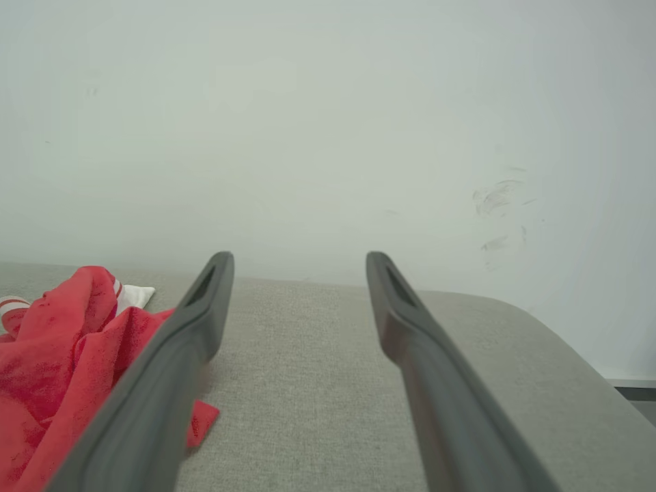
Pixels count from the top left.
Q1. Estimate the camera's range to point (375, 385). (in cm)
A1. 31cm or so.

Q2. Please report the distance between the lens and point (555, 360). (in cm)
A2. The camera is 39cm from point (555, 360).

Q3. how far away is point (84, 279) from the camera in this shot
(in cm)
A3. Roughly 28cm.

Q4. Point (121, 260) or point (124, 65): which one is nearer the camera?
A4. The closer one is point (124, 65).

Q5. What margin of depth does point (26, 220) have over point (93, 284) in cm?
A5. Just about 31cm.

